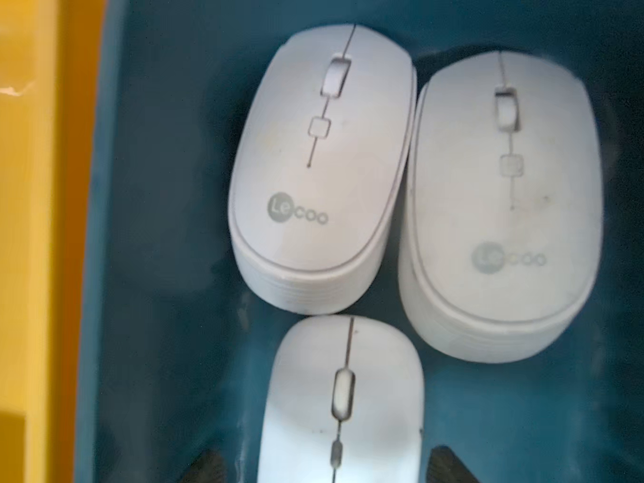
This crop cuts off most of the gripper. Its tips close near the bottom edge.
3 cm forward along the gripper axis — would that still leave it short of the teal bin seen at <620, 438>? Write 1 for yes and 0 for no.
0
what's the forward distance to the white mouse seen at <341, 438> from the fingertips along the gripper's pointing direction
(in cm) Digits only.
1.2
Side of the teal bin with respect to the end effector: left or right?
right
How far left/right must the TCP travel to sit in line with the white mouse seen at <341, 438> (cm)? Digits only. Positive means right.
0.5
